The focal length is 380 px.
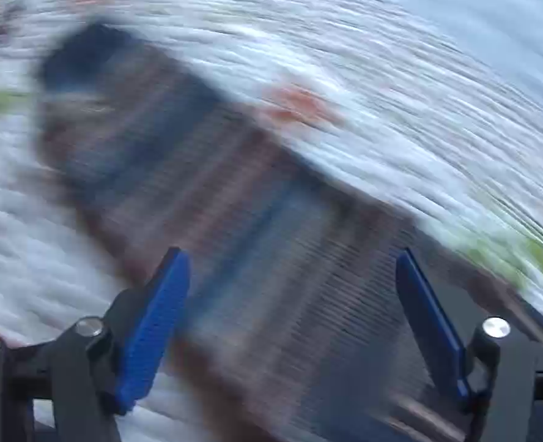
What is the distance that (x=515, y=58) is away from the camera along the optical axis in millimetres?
364

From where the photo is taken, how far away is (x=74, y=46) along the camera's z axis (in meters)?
0.314

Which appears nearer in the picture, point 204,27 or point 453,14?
point 204,27

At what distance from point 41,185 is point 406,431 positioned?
33.0 cm

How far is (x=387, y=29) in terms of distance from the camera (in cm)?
35.4

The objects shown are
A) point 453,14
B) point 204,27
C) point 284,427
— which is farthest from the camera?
point 453,14

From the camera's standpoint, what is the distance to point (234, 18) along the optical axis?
0.335 metres

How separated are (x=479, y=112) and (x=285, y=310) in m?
0.274

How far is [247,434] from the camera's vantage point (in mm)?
220

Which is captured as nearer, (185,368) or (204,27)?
(185,368)

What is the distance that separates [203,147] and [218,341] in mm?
144

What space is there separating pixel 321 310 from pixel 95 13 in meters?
0.369

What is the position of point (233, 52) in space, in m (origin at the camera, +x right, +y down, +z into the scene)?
(-0.037, -0.152, 0.319)

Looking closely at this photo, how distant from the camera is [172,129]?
0.286m

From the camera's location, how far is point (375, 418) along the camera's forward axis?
0.217 m

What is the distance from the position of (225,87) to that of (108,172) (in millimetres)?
122

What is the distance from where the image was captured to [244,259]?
0.850 feet

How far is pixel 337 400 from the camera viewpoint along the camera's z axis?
218 mm

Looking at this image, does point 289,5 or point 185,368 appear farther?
point 289,5

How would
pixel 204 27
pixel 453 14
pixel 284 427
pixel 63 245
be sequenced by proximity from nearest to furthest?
pixel 284 427 < pixel 63 245 < pixel 204 27 < pixel 453 14

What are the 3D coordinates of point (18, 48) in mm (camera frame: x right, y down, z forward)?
(-288, -176, 315)

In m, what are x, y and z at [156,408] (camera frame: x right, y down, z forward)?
(-0.079, 0.130, 0.226)

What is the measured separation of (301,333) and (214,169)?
0.134 meters
